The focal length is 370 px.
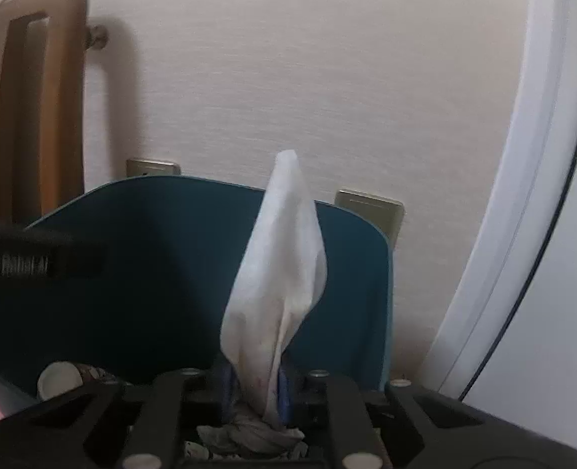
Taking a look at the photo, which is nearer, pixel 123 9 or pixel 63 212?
pixel 63 212

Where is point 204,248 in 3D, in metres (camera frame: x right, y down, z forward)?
(-0.073, 0.011, 0.320)

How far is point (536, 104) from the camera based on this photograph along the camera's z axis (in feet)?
1.040

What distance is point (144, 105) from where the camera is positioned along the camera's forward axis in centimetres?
45.1

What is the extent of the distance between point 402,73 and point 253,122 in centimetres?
18.7

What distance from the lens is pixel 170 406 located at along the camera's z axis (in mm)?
71

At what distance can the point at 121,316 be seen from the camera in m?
0.300

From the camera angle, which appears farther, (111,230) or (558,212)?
(558,212)

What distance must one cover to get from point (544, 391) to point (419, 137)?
31.1cm

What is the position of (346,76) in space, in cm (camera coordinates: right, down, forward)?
(6.8, -18.0, 39.6)

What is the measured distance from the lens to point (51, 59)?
346 mm

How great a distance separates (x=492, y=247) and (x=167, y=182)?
1.222ft

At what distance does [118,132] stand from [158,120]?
0.227 feet

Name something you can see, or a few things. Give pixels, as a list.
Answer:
- crumpled white tissue [277, 279]

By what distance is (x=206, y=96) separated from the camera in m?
0.435

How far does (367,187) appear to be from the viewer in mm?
451

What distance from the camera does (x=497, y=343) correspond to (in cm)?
43.3

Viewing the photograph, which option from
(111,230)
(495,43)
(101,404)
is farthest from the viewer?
(495,43)
